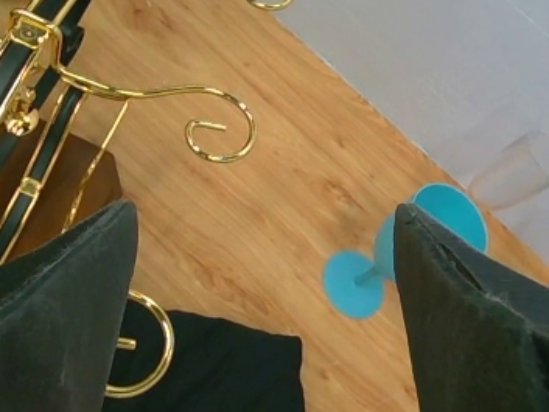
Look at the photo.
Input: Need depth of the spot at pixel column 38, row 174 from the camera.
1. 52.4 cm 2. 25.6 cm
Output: 1
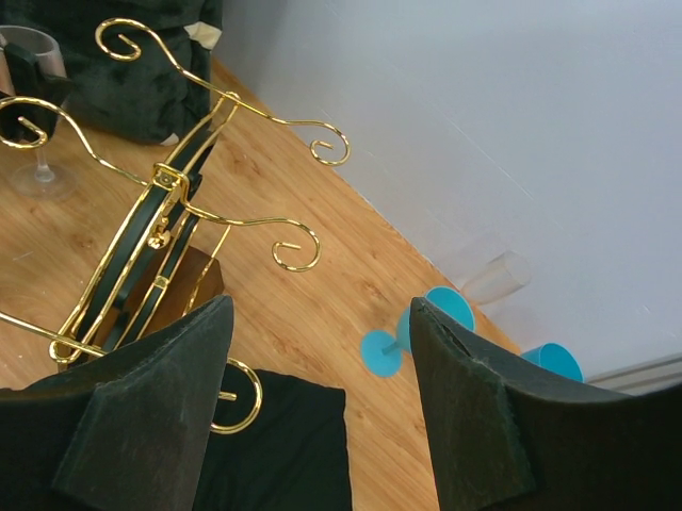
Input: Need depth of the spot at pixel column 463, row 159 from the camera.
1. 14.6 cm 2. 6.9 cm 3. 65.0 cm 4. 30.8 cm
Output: 3
